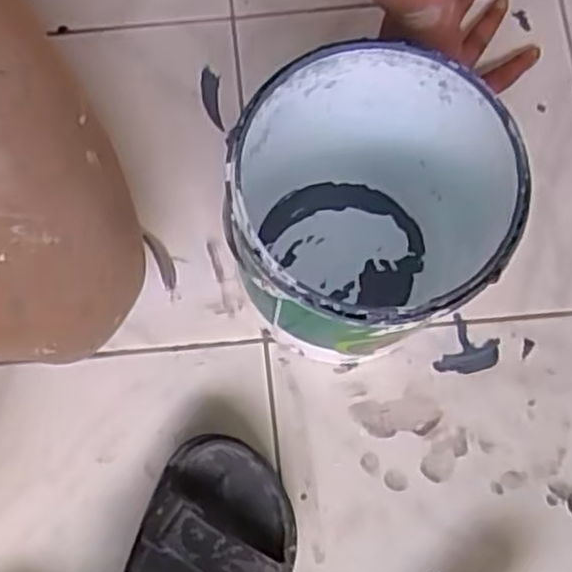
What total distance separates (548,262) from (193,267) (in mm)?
302

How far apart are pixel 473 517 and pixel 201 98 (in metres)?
0.427

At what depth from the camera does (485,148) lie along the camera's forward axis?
1.884 feet

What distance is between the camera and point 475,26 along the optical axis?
0.713 metres

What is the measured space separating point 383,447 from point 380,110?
26.8 cm

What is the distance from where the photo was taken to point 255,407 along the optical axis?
635mm

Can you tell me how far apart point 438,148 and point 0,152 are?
1.069 ft

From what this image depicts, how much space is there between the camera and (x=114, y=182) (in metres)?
0.532

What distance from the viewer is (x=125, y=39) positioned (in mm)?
706

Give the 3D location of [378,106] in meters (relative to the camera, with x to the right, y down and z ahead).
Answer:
(0.068, -0.134, 0.588)

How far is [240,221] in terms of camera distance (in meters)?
0.468

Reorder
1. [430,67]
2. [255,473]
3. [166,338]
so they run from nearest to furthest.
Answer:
[430,67] < [255,473] < [166,338]

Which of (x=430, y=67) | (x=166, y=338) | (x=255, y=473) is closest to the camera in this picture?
(x=430, y=67)

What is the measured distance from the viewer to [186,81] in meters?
0.701

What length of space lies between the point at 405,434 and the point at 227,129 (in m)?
0.306

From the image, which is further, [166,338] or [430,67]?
[166,338]

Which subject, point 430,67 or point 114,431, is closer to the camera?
point 430,67

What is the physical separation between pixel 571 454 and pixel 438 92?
0.312m

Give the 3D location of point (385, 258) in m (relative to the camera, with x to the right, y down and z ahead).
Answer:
(0.083, -0.023, 0.664)

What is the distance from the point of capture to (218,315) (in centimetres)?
65.1

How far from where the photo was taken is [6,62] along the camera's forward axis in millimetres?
461

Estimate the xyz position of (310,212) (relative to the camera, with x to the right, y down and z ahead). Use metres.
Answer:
(0.020, -0.064, 0.675)
